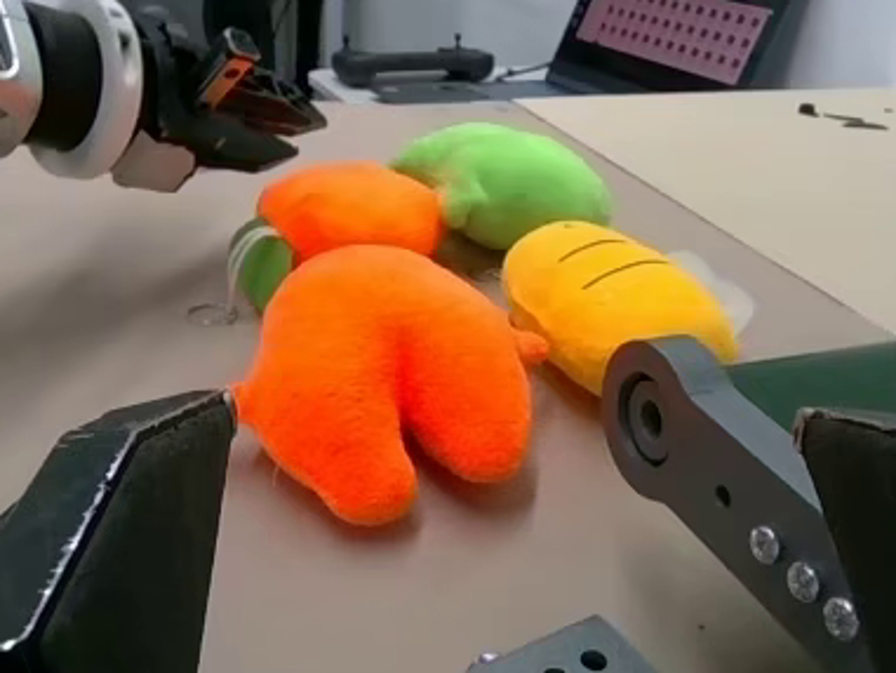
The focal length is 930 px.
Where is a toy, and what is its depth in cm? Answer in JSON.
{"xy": [349, 208], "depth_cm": 38.2}
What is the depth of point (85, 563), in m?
0.06
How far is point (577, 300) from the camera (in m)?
0.33
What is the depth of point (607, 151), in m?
0.64
